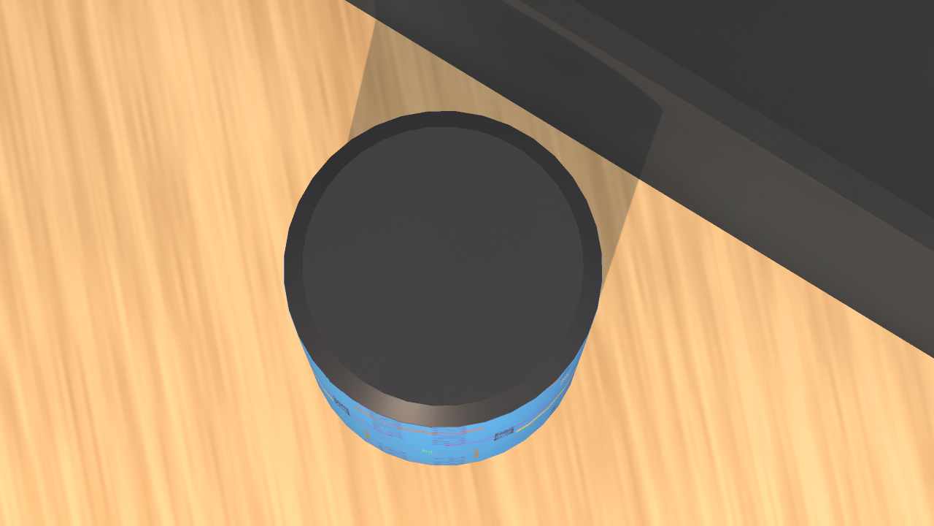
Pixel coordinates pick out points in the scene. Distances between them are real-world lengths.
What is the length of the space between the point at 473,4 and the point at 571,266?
74 millimetres

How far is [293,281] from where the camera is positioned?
0.716 m

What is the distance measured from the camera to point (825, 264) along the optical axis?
801 mm

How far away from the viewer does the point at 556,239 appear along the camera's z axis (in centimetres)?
71.5

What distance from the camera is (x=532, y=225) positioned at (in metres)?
0.715

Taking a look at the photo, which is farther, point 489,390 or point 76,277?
point 76,277

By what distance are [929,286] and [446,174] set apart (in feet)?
0.374

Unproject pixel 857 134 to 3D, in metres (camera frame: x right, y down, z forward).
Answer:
(0.094, -0.031, 0.839)

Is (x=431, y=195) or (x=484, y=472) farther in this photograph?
(x=484, y=472)

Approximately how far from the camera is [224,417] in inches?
32.76

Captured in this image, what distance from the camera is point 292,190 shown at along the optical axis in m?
0.839

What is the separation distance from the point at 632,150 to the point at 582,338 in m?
0.104

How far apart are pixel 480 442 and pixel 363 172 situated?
81 millimetres

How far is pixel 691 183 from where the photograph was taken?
2.639 ft

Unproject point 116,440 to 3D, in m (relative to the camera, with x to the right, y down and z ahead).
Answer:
(-0.084, 0.042, 0.831)

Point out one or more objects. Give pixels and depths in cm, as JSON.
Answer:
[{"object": "can", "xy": [443, 285], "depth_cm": 71.4}]

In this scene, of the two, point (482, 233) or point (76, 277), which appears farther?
point (76, 277)

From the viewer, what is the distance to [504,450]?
2.690 ft
